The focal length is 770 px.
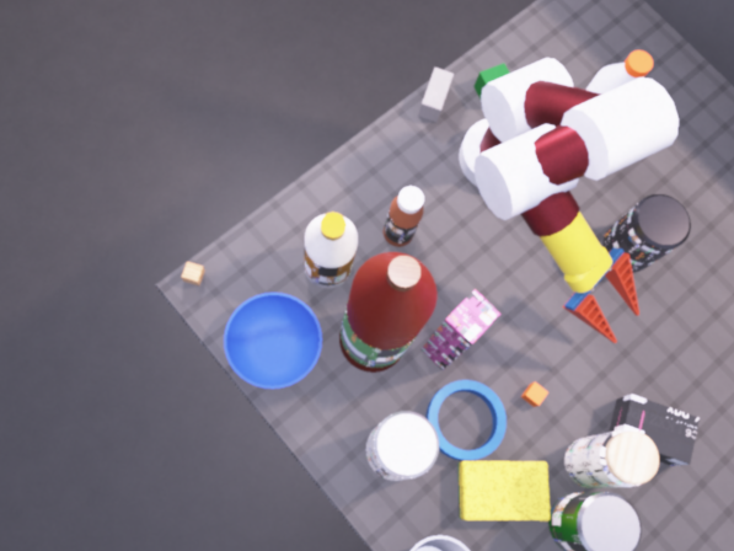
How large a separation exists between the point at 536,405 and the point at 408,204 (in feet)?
1.004

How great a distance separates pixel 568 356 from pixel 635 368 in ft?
0.297

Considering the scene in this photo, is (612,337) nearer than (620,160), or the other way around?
(620,160)

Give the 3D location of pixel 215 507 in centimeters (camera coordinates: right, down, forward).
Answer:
(-33.3, 51.0, 169.1)

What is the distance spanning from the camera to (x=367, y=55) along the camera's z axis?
204.1cm

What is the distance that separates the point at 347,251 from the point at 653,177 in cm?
49.1

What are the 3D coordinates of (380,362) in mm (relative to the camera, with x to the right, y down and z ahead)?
(16, 103, 918)

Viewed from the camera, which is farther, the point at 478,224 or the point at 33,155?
the point at 33,155

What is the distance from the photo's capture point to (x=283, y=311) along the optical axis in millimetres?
994

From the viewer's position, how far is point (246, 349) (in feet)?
3.219

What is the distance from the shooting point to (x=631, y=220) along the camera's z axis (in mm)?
977

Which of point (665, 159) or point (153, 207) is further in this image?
point (153, 207)

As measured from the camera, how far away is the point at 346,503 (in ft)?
3.099

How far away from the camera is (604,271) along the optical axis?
2.942ft

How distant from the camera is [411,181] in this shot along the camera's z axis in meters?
1.073

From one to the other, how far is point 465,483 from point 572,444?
153mm

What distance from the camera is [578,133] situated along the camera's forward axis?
0.779 m
